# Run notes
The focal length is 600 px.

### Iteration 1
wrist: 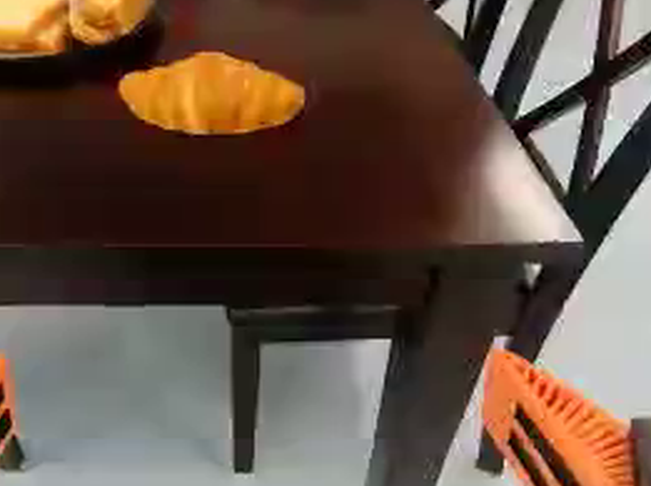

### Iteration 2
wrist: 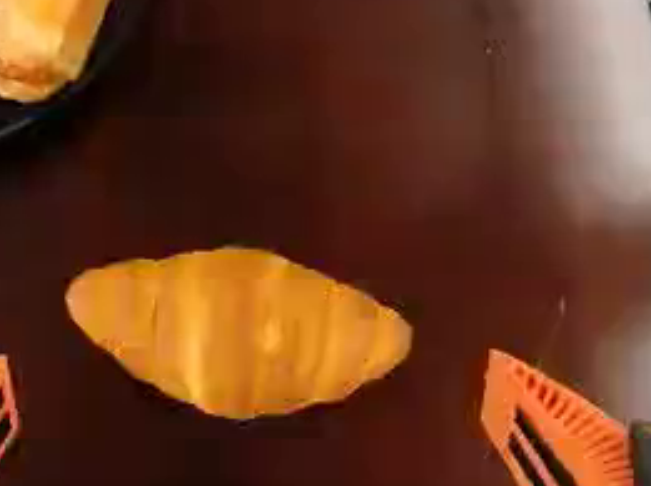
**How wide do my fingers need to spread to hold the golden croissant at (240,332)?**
6.6cm


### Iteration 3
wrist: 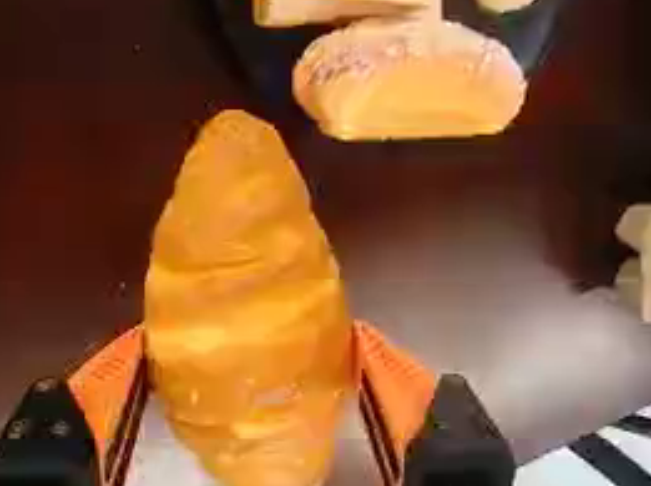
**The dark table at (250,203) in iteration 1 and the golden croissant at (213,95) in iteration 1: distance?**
9.8cm

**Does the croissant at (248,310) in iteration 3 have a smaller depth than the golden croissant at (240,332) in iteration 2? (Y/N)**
Y

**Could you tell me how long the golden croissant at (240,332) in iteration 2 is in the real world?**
12.5cm

